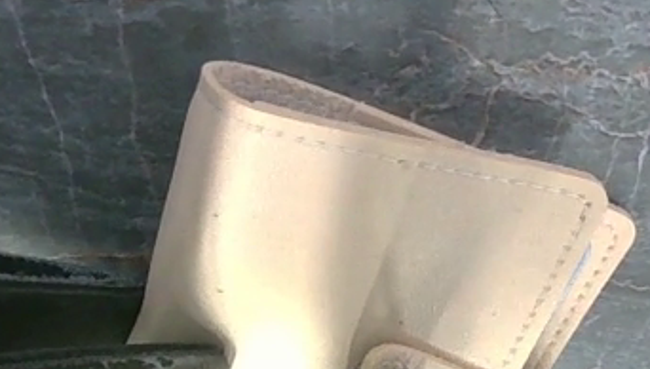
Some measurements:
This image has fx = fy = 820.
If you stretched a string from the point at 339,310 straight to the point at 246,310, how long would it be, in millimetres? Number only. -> 16
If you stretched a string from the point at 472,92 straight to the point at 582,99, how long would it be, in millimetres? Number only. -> 19
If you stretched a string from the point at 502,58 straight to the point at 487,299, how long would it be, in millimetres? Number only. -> 41
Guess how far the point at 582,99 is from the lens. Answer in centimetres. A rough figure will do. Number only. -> 14
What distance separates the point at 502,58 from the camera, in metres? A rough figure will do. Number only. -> 0.14
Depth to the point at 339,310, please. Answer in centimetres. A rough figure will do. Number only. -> 14
